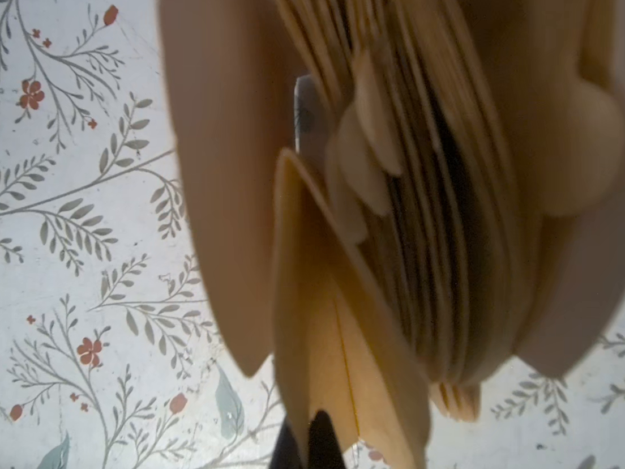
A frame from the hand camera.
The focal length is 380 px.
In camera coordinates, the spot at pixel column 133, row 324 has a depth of 0.176 m.
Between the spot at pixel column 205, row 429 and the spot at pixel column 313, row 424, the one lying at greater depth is the spot at pixel column 205, row 429.
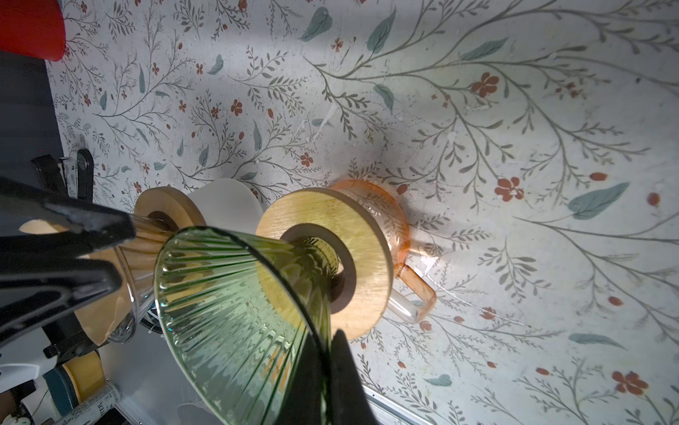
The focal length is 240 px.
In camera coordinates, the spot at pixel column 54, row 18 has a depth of 0.369 m.
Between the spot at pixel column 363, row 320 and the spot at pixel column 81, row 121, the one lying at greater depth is the spot at pixel column 81, row 121.
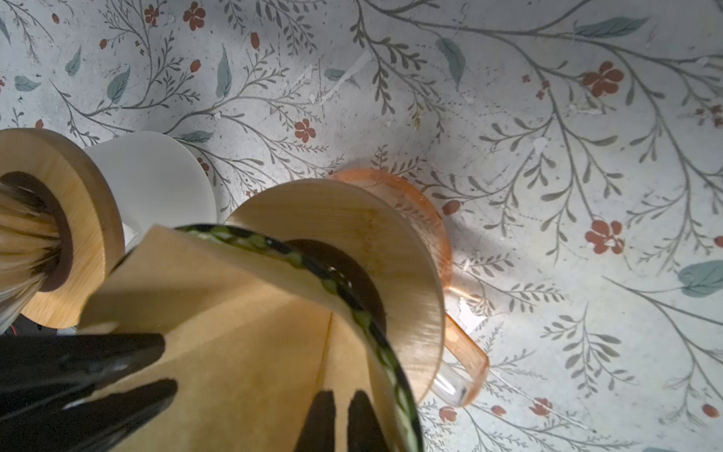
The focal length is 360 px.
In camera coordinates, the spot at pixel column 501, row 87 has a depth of 0.192 m.
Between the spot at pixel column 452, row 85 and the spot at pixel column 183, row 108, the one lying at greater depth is the spot at pixel column 183, row 108.
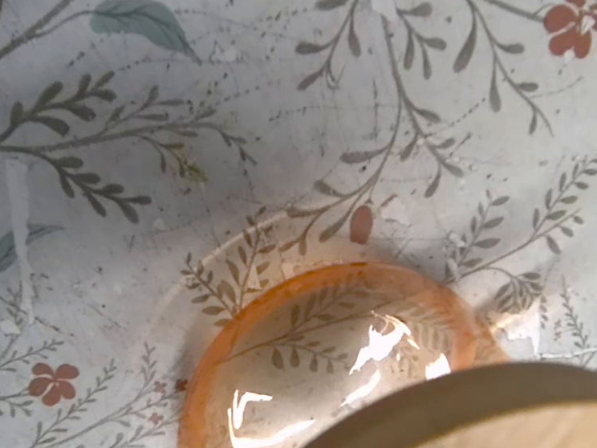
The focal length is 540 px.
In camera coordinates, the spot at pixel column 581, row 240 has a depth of 0.184 m.
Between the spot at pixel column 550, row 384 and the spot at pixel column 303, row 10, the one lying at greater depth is the spot at pixel column 303, row 10.
